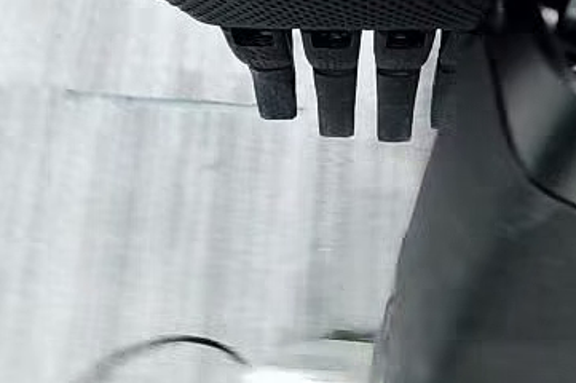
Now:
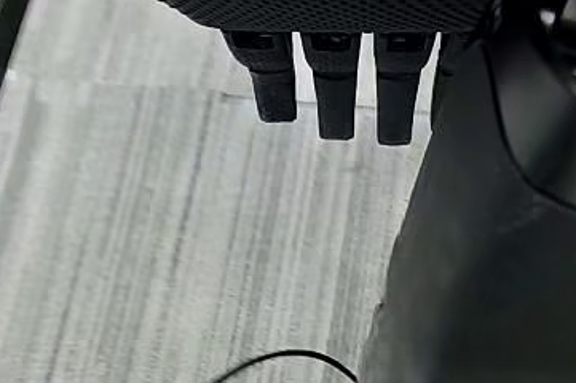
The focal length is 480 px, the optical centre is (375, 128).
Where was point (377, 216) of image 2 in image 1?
[237, 211]
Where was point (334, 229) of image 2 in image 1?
[193, 227]
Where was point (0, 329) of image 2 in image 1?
out of view
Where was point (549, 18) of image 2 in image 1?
on the gripper
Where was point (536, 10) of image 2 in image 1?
on the gripper
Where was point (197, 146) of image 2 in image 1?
[41, 147]
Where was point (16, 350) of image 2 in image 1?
out of view
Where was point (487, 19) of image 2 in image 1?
on the gripper
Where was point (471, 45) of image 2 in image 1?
on the gripper
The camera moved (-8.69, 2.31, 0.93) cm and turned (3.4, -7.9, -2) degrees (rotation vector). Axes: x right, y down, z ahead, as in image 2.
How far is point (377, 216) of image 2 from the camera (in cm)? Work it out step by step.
Match in image 1: (237, 211)
Lens distortion: small
With the camera's turn undone = (237, 211) rotated by (-3.4, 7.9, 2) degrees = (302, 234)
Disparity in x = 302 − 377 = -75 px
Pixels from centre = 302 − 375 = -73 px
Depth = (focal length × move right − pixels from centre × move ahead) / disparity = (480 × (-8.69) − (-73) × 0.93) / (-75) = (-4171.2 − (-67.89)) / (-75) = -4103.31 / (-75) = 54.7 cm
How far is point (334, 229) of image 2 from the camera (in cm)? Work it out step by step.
Match in image 1: (193, 227)
Lens distortion: small
With the camera's turn undone = (193, 227) rotated by (-3.4, 7.9, 2) degrees = (260, 247)
Disparity in x = 260 − 334 = -74 px
Pixels from centre = 260 − 375 = -115 px
Depth = (focal length × move right − pixels from centre × move ahead) / disparity = (480 × (-8.69) − (-115) × 0.93) / (-74) = (-4171.2 − (-106.95)) / (-74) = -4064.25 / (-74) = 54.9 cm
